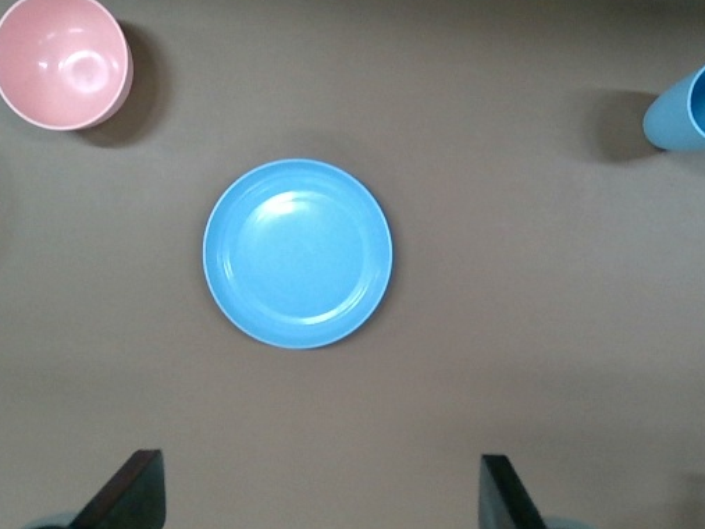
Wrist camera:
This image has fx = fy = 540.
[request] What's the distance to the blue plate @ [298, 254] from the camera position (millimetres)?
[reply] 580 mm
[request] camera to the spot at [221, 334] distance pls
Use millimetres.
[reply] 595 mm
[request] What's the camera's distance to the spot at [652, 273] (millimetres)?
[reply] 578 mm
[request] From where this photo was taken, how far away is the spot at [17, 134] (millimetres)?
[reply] 590 mm
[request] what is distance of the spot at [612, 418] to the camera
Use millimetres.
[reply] 587 mm
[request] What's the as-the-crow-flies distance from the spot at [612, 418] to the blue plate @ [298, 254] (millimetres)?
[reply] 392 mm
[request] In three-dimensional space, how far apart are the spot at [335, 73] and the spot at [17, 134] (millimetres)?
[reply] 354 mm
